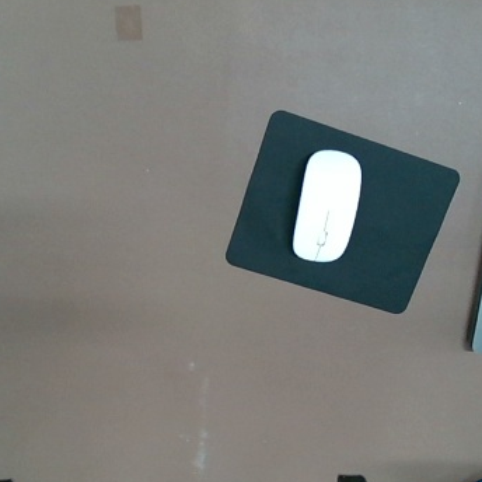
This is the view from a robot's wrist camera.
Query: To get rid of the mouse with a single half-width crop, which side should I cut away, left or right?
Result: right
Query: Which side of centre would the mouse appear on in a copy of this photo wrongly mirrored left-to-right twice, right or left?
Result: right
